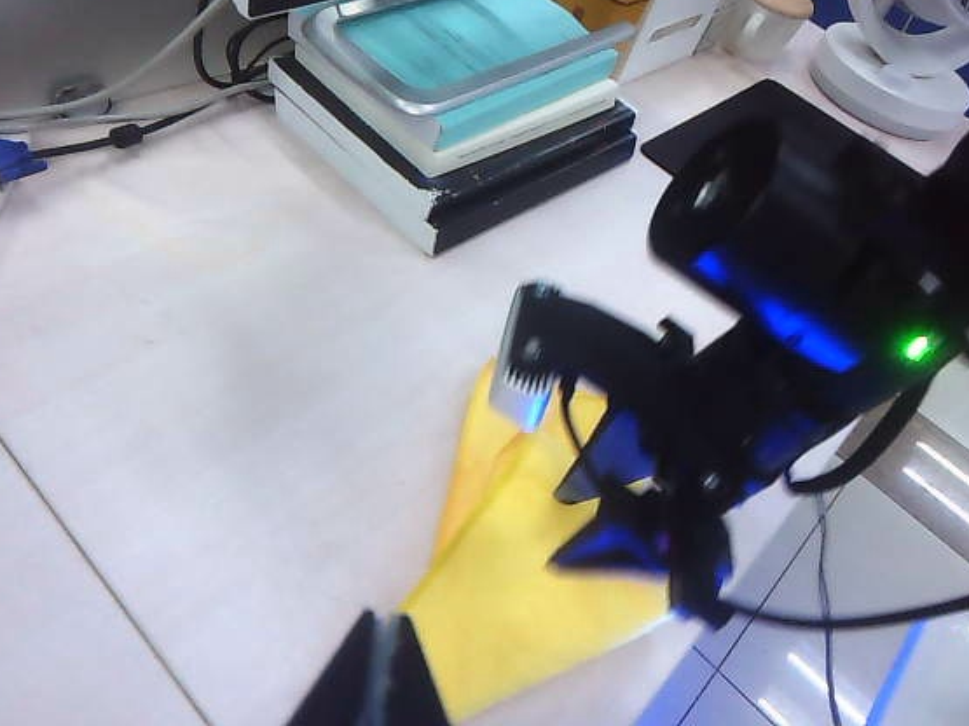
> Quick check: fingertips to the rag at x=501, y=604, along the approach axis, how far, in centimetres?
23.6
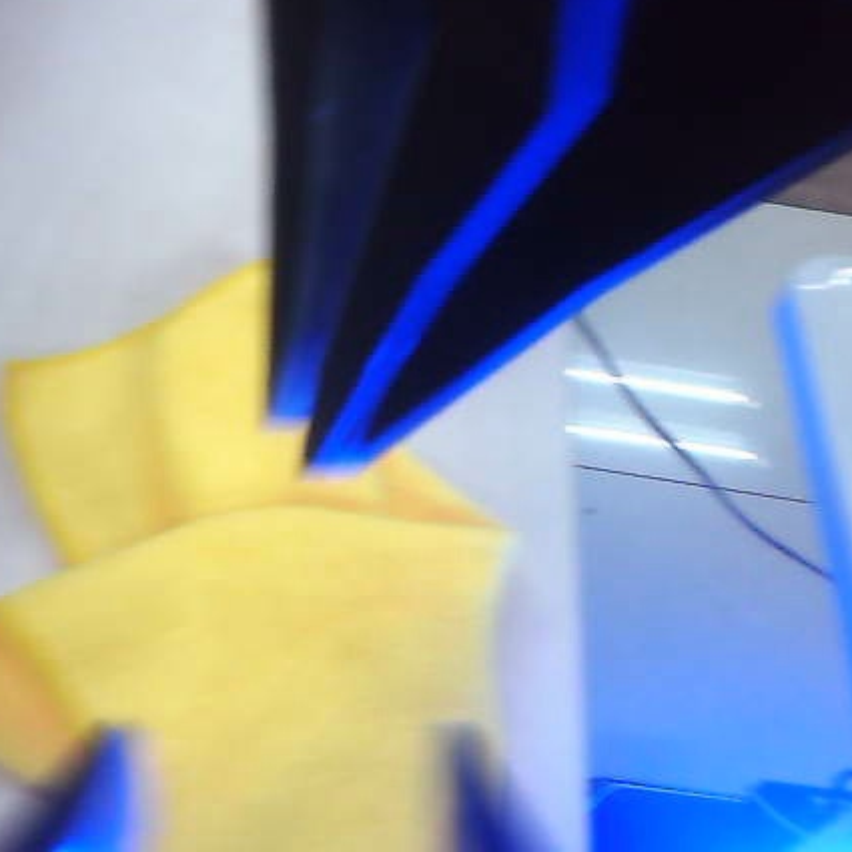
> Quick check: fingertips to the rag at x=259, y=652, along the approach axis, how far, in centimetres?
12.5
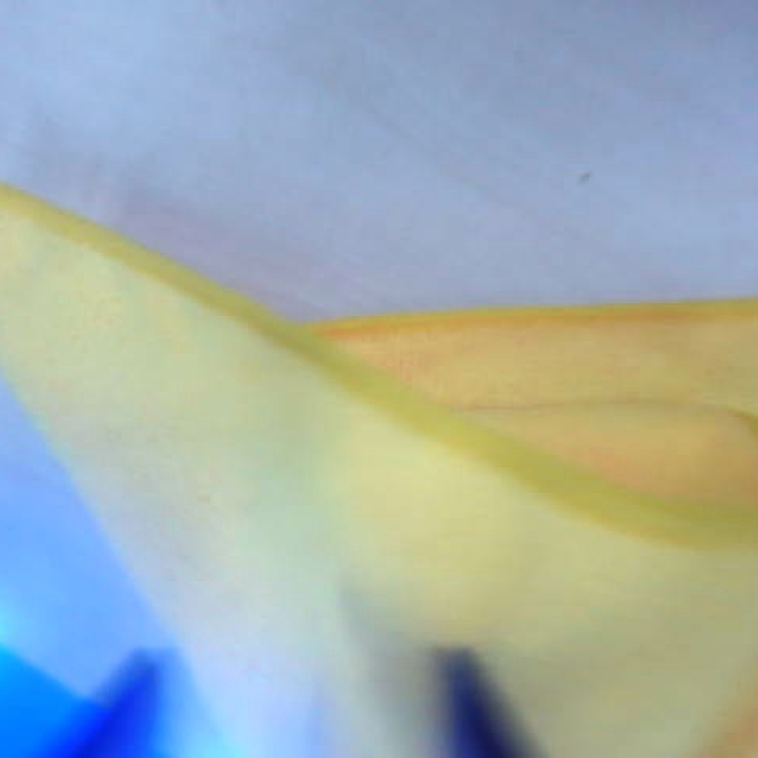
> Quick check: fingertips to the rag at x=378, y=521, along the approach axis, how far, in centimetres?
7.2
